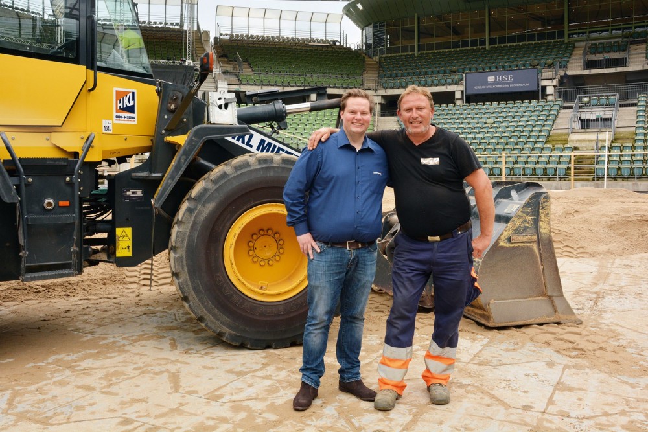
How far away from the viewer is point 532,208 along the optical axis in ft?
15.1

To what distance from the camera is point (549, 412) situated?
116 inches

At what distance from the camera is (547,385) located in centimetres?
330

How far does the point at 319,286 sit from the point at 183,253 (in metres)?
1.14

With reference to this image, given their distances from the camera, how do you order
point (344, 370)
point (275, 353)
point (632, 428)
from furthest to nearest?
1. point (275, 353)
2. point (344, 370)
3. point (632, 428)

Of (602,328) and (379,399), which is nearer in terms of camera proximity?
(379,399)

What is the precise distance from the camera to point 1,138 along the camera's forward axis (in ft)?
11.7

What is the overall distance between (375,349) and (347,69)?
111 feet

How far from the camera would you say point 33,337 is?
432 centimetres

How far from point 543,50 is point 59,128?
3271 cm

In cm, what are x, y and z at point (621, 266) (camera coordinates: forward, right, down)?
(722, 400, 68)

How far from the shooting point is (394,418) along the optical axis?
9.59 ft

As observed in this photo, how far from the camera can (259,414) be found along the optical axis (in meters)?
2.91

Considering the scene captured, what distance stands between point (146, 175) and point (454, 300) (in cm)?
248

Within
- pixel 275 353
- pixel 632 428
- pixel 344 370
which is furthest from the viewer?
pixel 275 353

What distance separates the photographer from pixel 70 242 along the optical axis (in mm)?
3713

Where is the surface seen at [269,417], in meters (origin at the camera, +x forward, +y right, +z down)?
(2.88, -0.29, 1.08)

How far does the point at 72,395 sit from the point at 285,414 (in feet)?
4.25

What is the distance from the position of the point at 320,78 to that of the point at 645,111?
19.0 metres

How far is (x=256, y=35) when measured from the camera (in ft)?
128

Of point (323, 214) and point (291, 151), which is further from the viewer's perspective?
point (291, 151)

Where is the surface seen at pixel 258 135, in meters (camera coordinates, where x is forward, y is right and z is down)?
(4.34, -0.53, -0.65)
